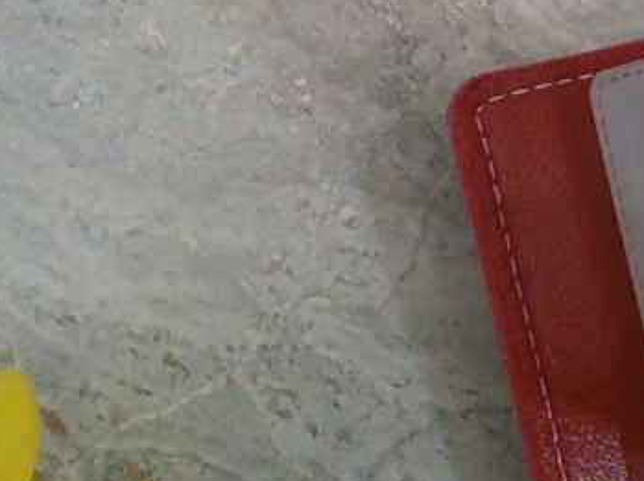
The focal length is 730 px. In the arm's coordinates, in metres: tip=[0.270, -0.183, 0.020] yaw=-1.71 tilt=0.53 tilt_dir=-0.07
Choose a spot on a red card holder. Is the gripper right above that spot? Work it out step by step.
Red card holder: at (519, 120)
Spot straight below the gripper: (395, 396)
Offset right in the image ≈ 0.015 m
Offset up in the image ≈ 0.036 m
Image right, in the arm's axes = (cos(yaw), sin(yaw)) = (cos(-1.71), sin(-1.71)) = (-0.139, -0.990)
Image up, in the arm's axes = (-sin(yaw), cos(yaw)) = (0.990, -0.139)
Move = offset right × image right + offset up × image up = 0.015 × (-0.139, -0.990) + 0.036 × (0.990, -0.139) = (0.034, -0.020) m
Goal = tip + move = (0.270, -0.183) + (0.034, -0.020) = (0.304, -0.203) m
Length of the move = √(0.034² + (-0.020)²) = 0.039 m
Lined up (within 0.02 m)? 0.039 ≥ 0.02, so no
